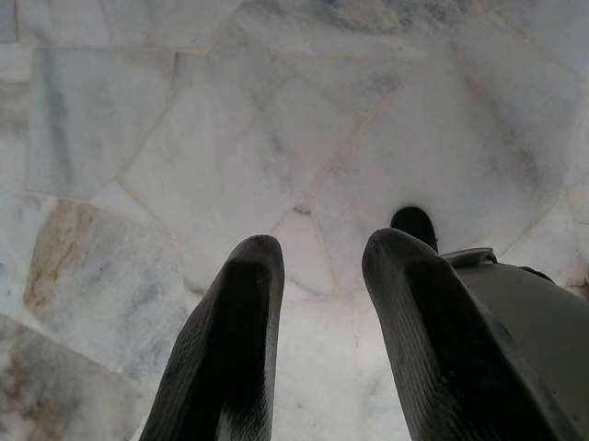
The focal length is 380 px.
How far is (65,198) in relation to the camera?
31.53 inches

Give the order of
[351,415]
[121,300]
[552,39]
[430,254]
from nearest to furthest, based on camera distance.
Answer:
[430,254], [552,39], [351,415], [121,300]

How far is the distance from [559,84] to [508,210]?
205 mm

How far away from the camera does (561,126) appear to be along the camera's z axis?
57.7 cm

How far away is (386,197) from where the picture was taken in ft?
2.086

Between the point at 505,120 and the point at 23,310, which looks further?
the point at 23,310

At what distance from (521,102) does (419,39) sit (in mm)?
189

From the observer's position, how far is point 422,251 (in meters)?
0.086

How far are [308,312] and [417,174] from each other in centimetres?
30.9

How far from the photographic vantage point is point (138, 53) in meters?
0.740

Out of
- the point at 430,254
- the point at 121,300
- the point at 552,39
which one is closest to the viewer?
the point at 430,254

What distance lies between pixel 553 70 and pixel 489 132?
12.9 cm

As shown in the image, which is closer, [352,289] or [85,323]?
[352,289]

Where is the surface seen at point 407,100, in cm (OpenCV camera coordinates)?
(18.2, -19.7, 61.9)

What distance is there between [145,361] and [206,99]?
54.0 centimetres

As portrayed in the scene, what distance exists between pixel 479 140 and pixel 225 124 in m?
0.438

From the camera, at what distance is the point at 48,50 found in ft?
2.671

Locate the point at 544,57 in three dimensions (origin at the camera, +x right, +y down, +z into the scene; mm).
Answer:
(381, -250, 576)

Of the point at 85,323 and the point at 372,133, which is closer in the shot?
the point at 372,133

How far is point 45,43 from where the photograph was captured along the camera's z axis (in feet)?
2.676

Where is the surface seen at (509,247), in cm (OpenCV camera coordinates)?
(34.3, 4.6, 60.3)

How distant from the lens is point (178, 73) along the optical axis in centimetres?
71.8

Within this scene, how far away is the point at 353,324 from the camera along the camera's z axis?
665 millimetres
